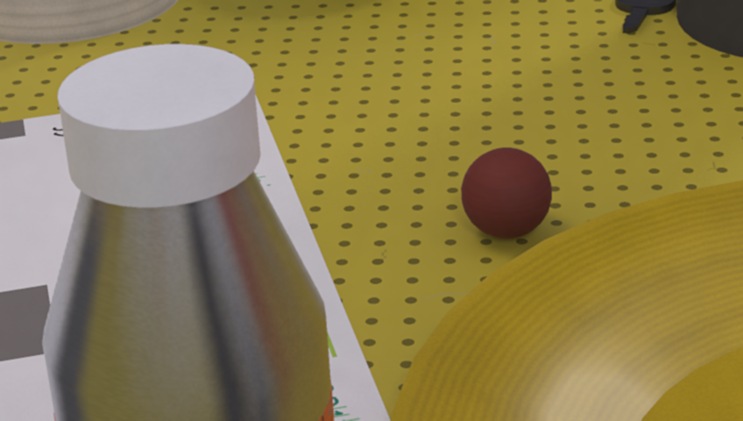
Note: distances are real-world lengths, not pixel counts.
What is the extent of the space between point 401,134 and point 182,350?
299 millimetres

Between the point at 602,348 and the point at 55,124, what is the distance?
0.736 feet

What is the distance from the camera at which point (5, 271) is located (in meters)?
0.505

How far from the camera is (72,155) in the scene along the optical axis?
10.67 inches

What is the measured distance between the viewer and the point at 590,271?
460 millimetres

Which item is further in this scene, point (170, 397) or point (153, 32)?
point (153, 32)

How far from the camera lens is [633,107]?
57.5 cm

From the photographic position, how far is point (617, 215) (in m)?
0.477

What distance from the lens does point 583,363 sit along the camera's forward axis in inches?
17.11

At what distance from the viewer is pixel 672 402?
42.9 centimetres

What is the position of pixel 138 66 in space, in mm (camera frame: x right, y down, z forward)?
(-36, -23, 280)

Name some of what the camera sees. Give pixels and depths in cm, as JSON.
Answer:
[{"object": "bottle", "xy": [178, 253], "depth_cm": 27.1}]

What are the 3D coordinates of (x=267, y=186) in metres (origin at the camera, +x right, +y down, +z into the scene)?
(-0.031, -0.007, 0.541)

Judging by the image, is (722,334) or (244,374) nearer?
(244,374)

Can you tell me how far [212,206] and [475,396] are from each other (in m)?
0.158

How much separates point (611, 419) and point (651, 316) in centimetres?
4.0

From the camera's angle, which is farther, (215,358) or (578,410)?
(578,410)

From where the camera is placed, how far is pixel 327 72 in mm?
609
